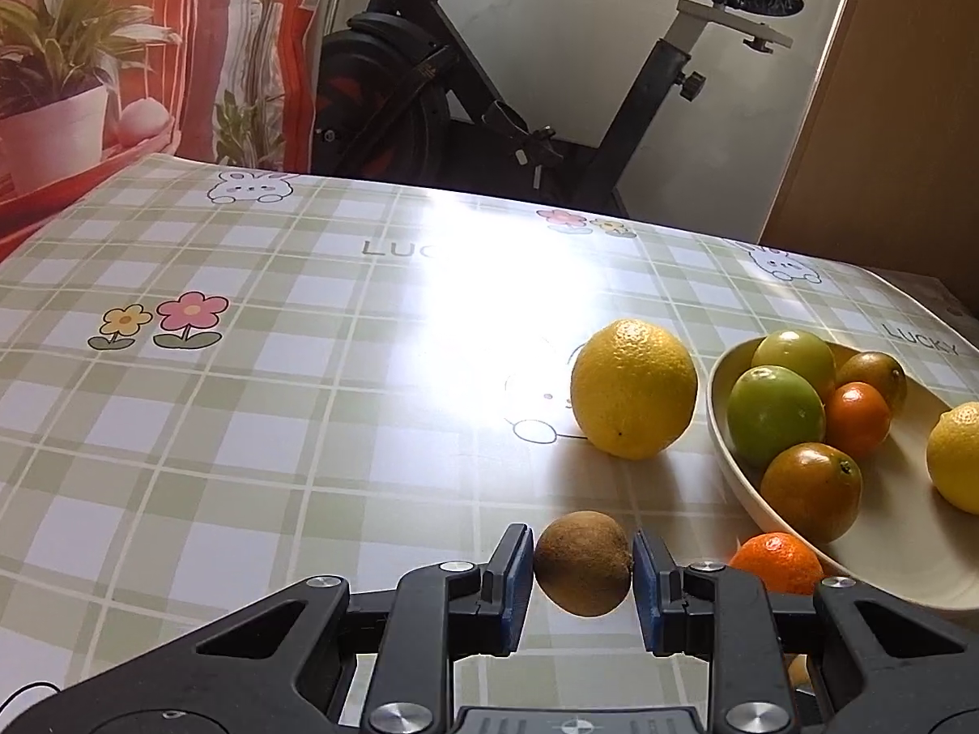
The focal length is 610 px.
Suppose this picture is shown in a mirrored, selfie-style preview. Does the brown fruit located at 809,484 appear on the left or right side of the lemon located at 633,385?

left

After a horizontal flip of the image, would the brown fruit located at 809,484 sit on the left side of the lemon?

yes

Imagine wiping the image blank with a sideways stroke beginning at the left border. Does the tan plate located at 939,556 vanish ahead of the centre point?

no

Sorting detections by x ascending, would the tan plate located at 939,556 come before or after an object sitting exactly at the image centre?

after

